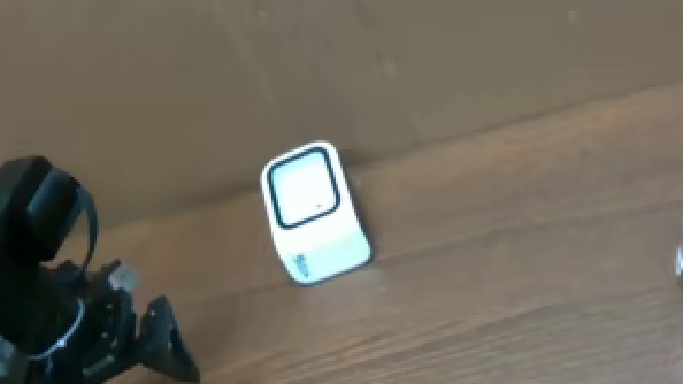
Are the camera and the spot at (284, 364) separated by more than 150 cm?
no

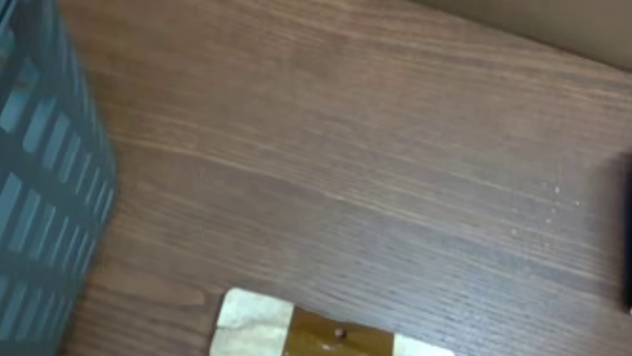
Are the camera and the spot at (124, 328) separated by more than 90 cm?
no

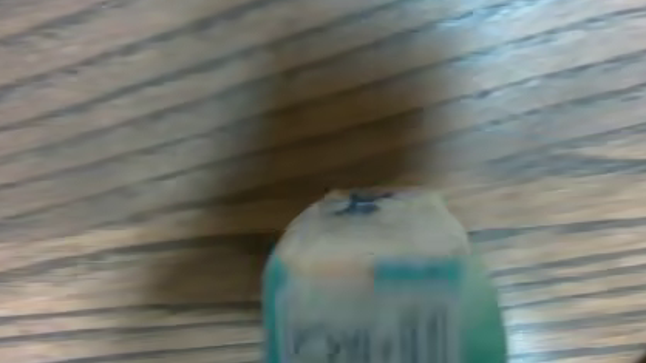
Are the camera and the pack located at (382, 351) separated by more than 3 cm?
yes

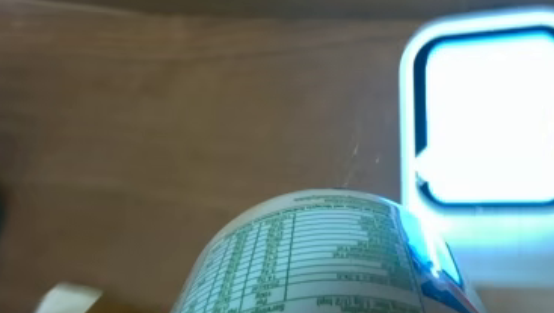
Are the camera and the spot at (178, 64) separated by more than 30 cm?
yes

